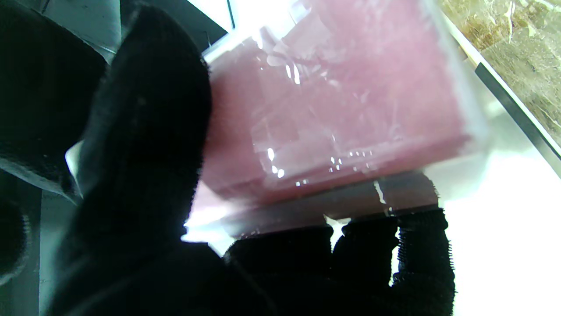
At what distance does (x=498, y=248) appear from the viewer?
1.387ft

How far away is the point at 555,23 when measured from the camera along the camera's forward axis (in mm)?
229

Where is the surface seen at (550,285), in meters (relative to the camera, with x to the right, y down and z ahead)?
(0.429, 0.199, 0.374)

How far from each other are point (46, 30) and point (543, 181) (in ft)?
2.16

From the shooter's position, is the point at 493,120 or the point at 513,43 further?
the point at 493,120

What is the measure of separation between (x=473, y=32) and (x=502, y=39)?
0.09 m

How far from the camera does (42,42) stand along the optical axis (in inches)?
5.32

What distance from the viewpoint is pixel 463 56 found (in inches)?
20.30

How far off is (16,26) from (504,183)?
64.8 cm

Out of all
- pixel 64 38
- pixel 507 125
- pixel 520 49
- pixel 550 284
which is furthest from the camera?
pixel 507 125

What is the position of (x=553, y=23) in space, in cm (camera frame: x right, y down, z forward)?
(26.9, -13.8, 23.0)

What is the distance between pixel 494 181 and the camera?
44.9 cm

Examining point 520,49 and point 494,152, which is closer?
point 520,49

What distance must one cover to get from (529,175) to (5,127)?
66.1 centimetres

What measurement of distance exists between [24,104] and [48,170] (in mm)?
39

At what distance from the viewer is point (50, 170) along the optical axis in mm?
139

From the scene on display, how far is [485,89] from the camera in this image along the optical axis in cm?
48.6

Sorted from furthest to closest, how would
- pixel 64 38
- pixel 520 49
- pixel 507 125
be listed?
pixel 507 125
pixel 520 49
pixel 64 38

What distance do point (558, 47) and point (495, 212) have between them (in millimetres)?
307

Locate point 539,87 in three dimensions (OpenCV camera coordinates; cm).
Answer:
(34.1, -10.0, 31.2)

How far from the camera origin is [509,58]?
347 mm

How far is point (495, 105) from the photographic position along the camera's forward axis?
18.59 inches

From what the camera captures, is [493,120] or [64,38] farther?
[493,120]
